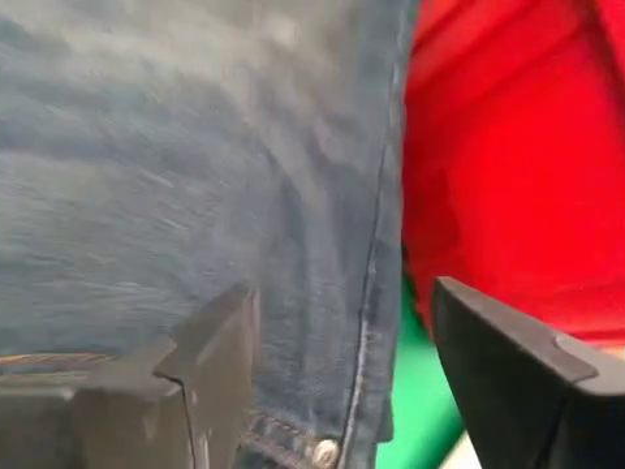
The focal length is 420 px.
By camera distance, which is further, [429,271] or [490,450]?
[429,271]

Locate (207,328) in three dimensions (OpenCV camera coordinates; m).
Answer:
(-0.019, 0.017, 0.076)

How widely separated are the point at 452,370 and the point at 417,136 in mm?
258

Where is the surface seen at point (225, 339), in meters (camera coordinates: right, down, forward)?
(-0.016, 0.019, 0.076)

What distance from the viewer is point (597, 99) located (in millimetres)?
213

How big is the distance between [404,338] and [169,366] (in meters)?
0.300

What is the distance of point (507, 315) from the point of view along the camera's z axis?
8.5 cm

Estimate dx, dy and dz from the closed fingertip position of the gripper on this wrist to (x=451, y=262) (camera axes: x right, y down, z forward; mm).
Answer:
(92, 2, 198)

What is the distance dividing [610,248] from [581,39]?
0.107 m

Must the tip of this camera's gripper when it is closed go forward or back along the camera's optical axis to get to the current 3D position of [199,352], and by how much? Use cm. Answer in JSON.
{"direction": "back", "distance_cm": 4.3}

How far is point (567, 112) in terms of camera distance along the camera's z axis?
0.227 m

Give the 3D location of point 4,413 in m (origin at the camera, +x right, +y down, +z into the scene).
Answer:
(-0.025, 0.015, 0.034)

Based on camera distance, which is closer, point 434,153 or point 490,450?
point 490,450

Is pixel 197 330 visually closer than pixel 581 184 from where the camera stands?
Yes

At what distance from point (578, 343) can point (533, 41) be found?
22.2 centimetres

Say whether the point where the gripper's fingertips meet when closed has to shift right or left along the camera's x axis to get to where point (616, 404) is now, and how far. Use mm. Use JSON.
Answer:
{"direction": "right", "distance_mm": 30}

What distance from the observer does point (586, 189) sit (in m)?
0.222

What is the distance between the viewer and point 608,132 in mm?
210

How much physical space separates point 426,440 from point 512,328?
0.288 meters

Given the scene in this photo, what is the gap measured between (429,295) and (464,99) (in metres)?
0.145

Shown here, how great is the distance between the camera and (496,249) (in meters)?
0.274

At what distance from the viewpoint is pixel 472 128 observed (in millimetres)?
281

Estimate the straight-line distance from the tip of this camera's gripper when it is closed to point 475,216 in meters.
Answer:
0.205

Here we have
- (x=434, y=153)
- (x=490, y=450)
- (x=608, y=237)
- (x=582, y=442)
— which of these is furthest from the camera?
(x=434, y=153)

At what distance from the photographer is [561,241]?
0.775 ft

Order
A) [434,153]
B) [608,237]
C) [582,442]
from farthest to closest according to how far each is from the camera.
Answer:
[434,153], [608,237], [582,442]

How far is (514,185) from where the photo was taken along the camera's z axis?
10.14 inches
